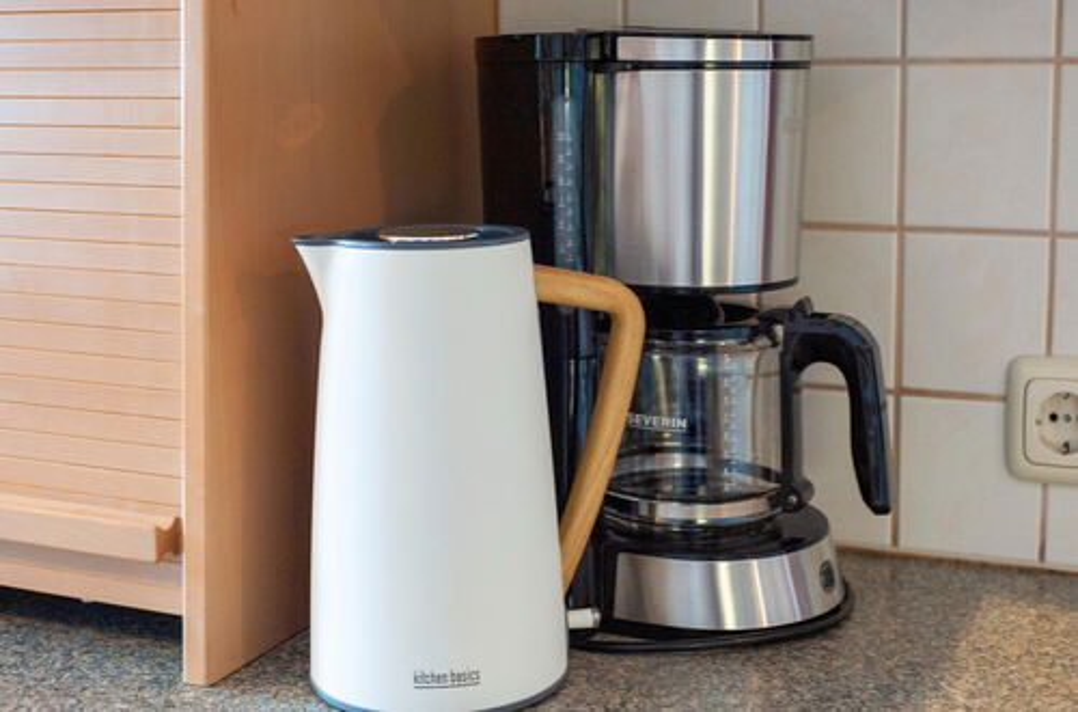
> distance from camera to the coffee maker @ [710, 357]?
141.6 centimeters.
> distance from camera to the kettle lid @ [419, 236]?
128.5 centimeters.
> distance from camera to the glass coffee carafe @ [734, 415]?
143.1 centimeters.
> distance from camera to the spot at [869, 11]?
150.8 centimeters.
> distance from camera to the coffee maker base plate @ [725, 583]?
138.0 centimeters.
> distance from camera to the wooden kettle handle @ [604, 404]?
133.8 centimeters.
